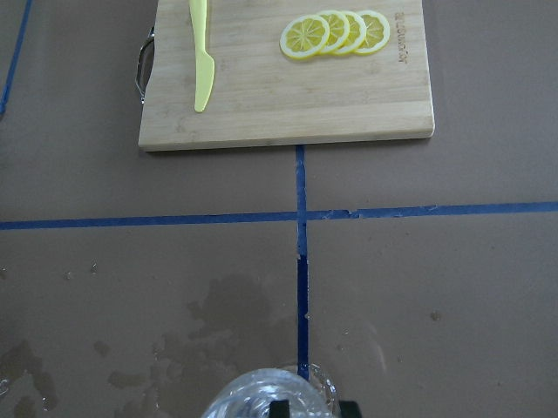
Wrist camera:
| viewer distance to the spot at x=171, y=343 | 0.412 meters |
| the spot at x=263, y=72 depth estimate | 0.472 meters |
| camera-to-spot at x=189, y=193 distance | 0.459 meters |
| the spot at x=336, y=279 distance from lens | 0.405 meters |
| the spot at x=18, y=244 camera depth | 0.474 meters |
